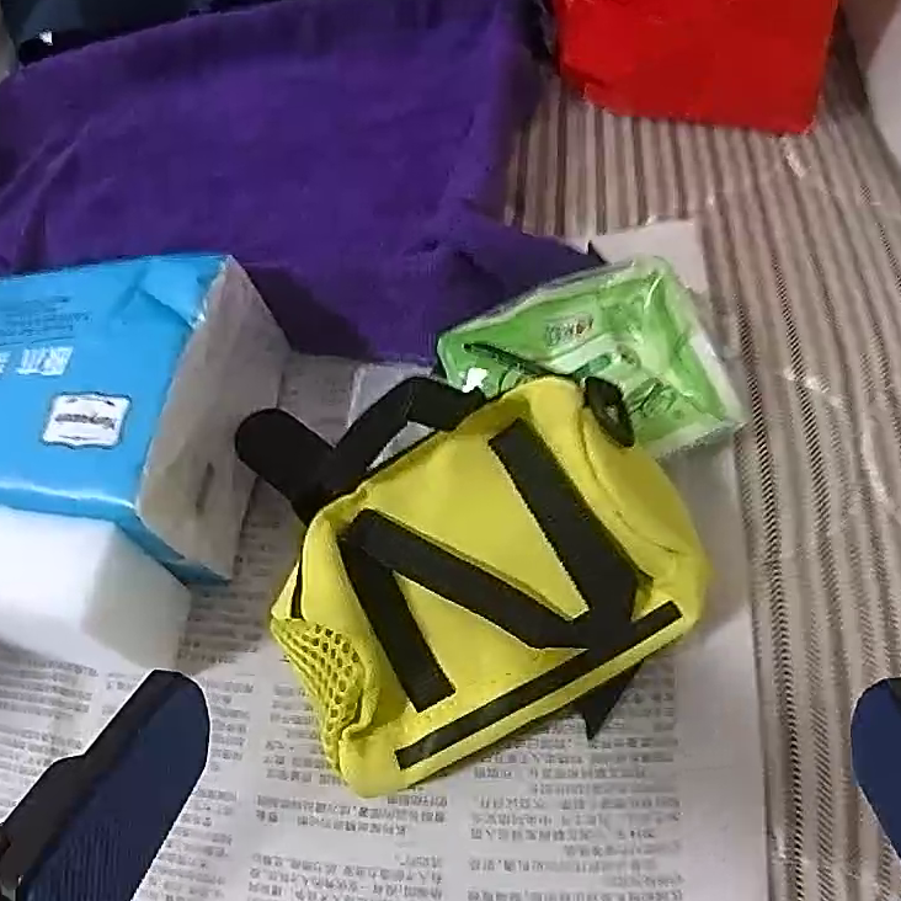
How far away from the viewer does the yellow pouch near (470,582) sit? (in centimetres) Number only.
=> 18.0
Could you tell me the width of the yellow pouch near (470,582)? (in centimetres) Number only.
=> 10.4
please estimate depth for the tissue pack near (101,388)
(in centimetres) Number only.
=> 17.9
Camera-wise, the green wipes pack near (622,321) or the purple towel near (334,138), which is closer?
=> green wipes pack
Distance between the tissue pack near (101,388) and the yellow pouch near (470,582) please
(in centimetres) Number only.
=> 11.2
